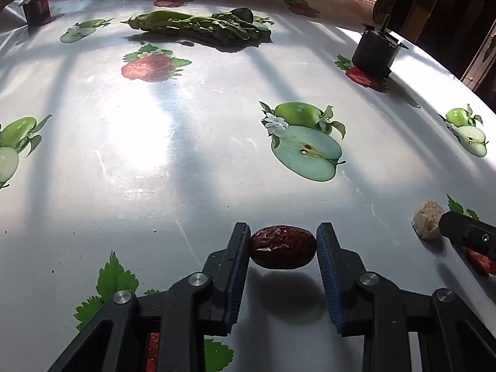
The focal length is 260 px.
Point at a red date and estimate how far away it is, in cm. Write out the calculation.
Location: (276, 247)
Endpoints: (283, 225), (283, 269)
Size in the image = 269 - 225 = 44 px
Real size ≈ 2.0 cm
Distance from the camera = focal length · real size / size in the image = 260 · 2.0 / 44 = 11.8 cm
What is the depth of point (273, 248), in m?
0.110
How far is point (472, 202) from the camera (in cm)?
21.1
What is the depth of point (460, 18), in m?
0.960
